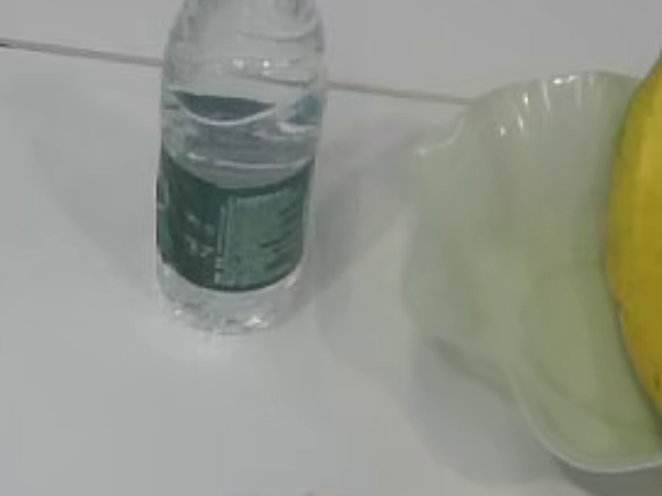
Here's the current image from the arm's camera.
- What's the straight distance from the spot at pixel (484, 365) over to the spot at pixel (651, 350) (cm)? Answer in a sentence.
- The spot at pixel (484, 365) and the spot at pixel (651, 350) sit about 6.2 cm from each other.
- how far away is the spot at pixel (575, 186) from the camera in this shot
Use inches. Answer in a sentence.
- The z-distance from the camera to the spot at pixel (575, 186) is 20.7 in.
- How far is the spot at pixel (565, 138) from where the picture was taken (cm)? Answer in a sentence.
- The estimated depth of the spot at pixel (565, 138) from the camera is 52.4 cm.
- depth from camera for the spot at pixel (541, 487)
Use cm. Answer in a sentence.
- The camera sees the spot at pixel (541, 487) at a depth of 43.7 cm.
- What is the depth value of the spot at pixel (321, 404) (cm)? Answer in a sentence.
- The depth of the spot at pixel (321, 404) is 45.1 cm.
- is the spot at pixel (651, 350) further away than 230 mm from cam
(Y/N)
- Y.
